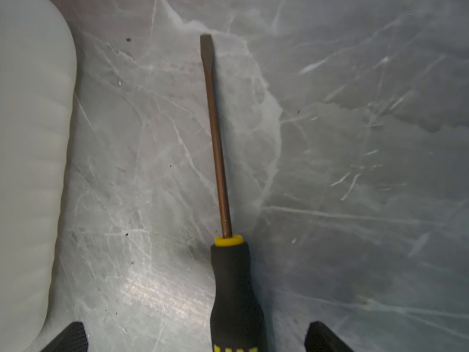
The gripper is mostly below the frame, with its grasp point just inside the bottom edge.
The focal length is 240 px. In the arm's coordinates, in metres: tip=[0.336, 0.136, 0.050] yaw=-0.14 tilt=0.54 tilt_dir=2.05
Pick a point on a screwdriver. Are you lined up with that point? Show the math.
Screwdriver: pixel (235, 323)
Going straight down, the gripper lands at: (211, 315)
Gap right in the image ≈ 0.012 m
Gap up in the image ≈ 0.000 m
Image right, in the arm's axes = (cos(yaw), sin(yaw)) = (cos(-0.14), sin(-0.14)) = (0.990, -0.140)
Image up, in the arm's axes = (-sin(yaw), cos(yaw)) = (0.140, 0.990)
Move = gap right × image right + gap up × image up = 0.012 × (0.990, -0.140) + 0.000 × (0.140, 0.990) = (0.012, -0.002) m
New position = tip + move = (0.336, 0.136) + (0.012, -0.002) = (0.348, 0.134) m
Length of the move = √(0.012² + (-0.002)²) = 0.012 m
Lined up (within 0.02 m)? 0.012 < 0.02, so yes
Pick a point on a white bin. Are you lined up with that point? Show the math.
White bin: pixel (8, 158)
Going straight down, the gripper lands at: (211, 315)
Gap right in the image ≈ -0.092 m
Gap up in the image ≈ 0.069 m
Image right, in the arm's axes = (cos(yaw), sin(yaw)) = (cos(-0.14), sin(-0.14)) = (0.990, -0.140)
Image up, in the arm's axes = (-sin(yaw), cos(yaw)) = (0.140, 0.990)
Move = gap right × image right + gap up × image up = -0.092 × (0.990, -0.140) + 0.069 × (0.140, 0.990) = (-0.081, 0.081) m
New position = tip + move = (0.336, 0.136) + (-0.081, 0.081) = (0.255, 0.217) m
Length of the move = √((-0.081)² + 0.081²) = 0.115 m
Lined up (within 0.02 m)? 0.115 ≥ 0.02, so no
